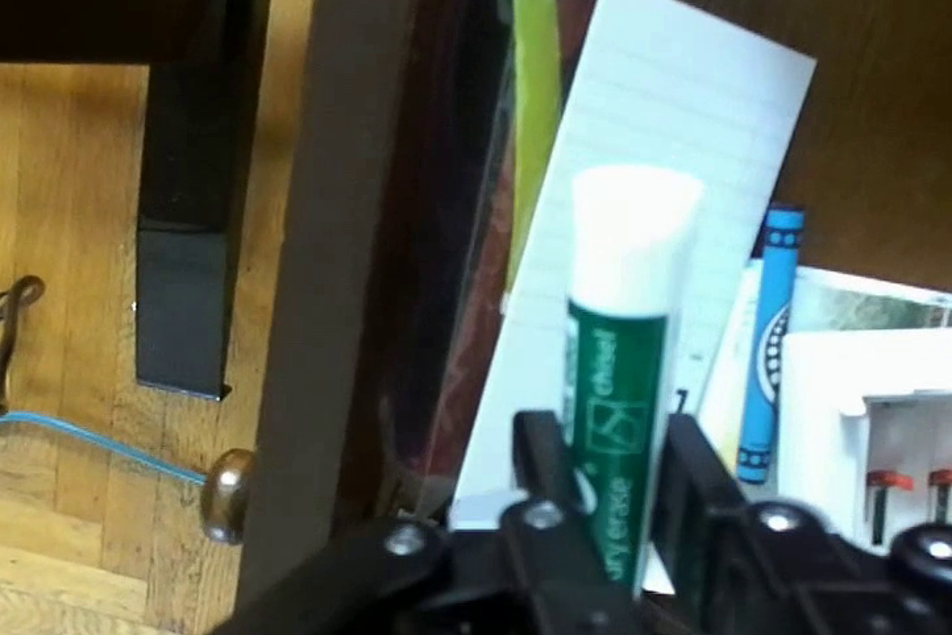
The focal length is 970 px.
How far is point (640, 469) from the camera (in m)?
0.15
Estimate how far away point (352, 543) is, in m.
0.12
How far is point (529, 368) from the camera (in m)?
0.23
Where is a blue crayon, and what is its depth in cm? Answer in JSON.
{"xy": [784, 221], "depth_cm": 24.0}
